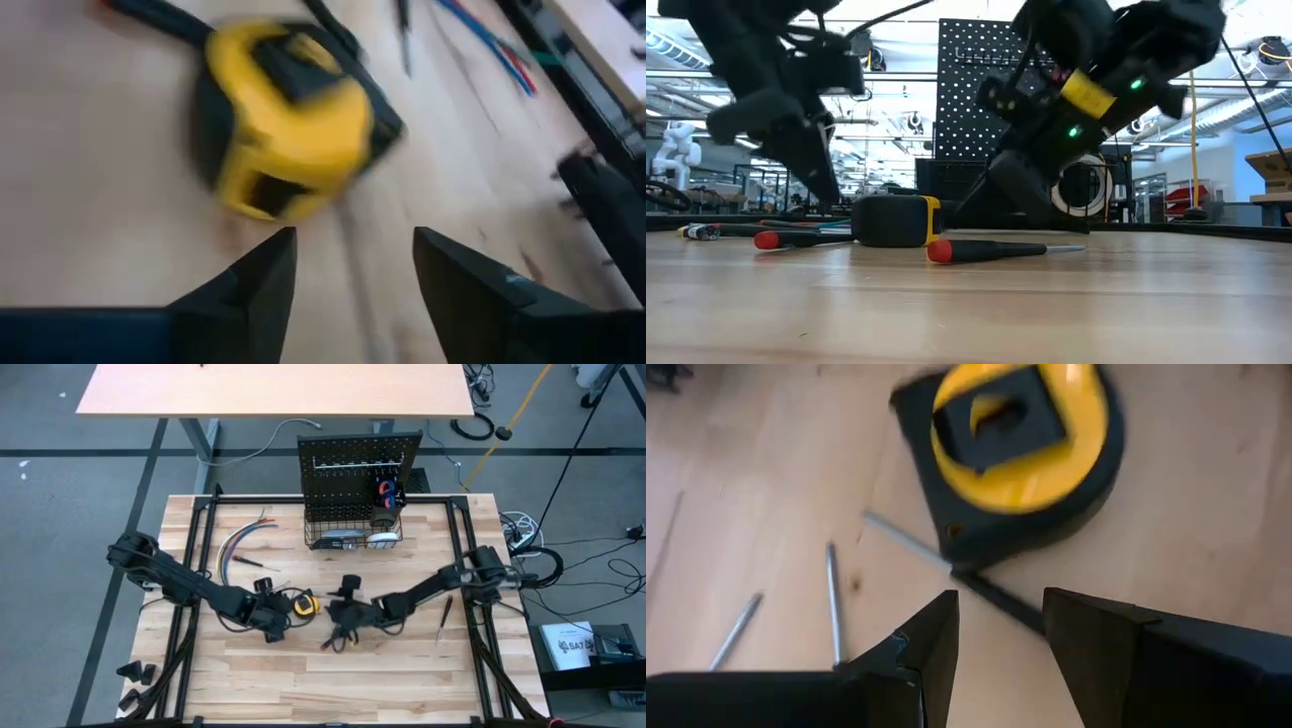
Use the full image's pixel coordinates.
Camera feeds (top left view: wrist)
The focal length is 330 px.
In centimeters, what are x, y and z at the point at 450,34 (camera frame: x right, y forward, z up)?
(13.3, 34.5, 15.9)

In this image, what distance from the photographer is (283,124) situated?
11.0 centimetres

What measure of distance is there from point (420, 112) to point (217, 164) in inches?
6.73

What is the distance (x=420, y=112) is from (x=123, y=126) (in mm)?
190

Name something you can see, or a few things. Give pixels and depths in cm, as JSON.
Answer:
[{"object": "tape measure", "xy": [288, 127], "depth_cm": 11.0}]

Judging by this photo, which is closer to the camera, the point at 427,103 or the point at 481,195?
the point at 481,195

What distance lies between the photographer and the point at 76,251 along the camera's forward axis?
107 mm

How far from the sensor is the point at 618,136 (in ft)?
1.166

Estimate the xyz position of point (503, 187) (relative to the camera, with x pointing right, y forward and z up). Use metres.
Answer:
(0.134, 0.242, -0.002)

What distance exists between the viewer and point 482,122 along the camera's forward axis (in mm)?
278

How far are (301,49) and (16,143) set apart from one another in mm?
108

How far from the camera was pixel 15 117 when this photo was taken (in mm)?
119

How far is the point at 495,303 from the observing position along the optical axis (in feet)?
0.210

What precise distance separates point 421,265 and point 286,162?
0.175 ft

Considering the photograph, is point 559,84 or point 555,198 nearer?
point 555,198

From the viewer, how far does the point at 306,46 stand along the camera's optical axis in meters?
0.130

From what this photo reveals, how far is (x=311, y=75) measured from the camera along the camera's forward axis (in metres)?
0.122

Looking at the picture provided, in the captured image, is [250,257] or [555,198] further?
[555,198]
